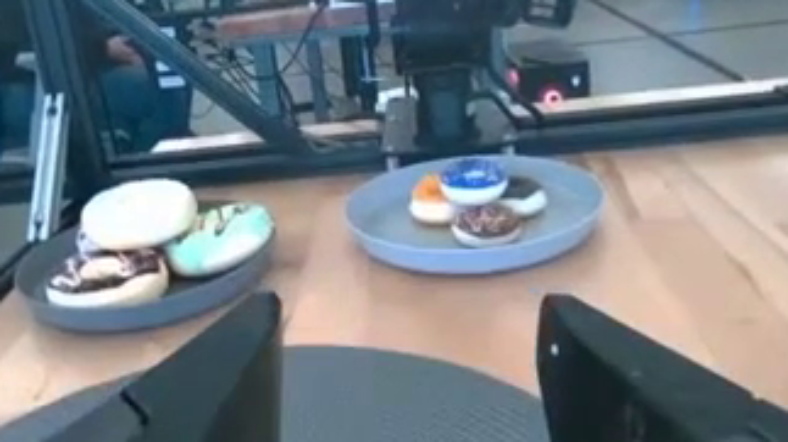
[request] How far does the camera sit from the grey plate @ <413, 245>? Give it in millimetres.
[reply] 574 mm.
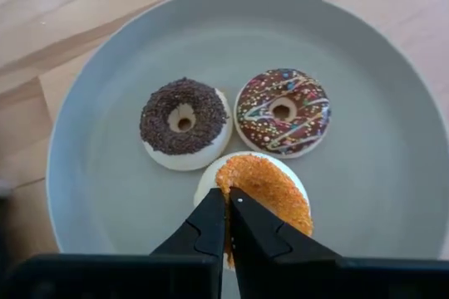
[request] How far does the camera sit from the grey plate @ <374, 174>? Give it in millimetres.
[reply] 139 mm.
